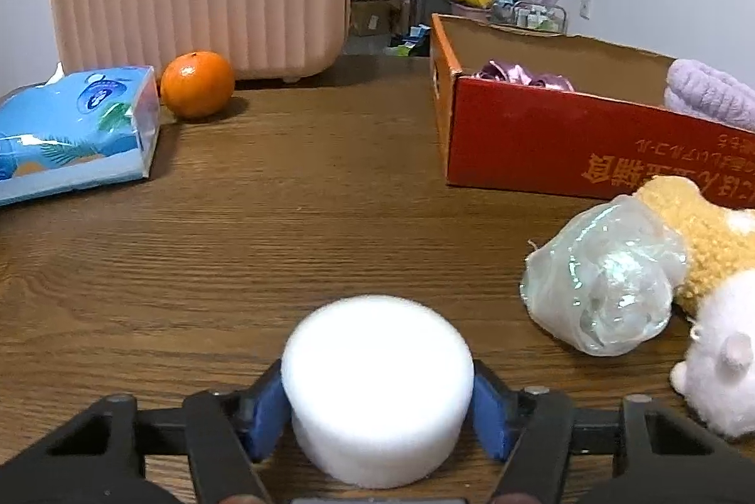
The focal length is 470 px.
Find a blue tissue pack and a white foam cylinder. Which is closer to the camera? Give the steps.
Blue tissue pack: at (81, 131), depth: about 24.8 cm
White foam cylinder: at (378, 374), depth: about 12.7 cm
Comparison: 12.7 < 24.8
Answer: white foam cylinder
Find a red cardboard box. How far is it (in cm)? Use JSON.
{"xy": [601, 139], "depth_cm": 25.7}
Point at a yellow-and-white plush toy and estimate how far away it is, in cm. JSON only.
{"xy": [737, 286], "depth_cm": 15.9}
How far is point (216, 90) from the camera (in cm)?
35.6
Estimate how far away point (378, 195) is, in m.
0.279
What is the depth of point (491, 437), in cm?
11.7
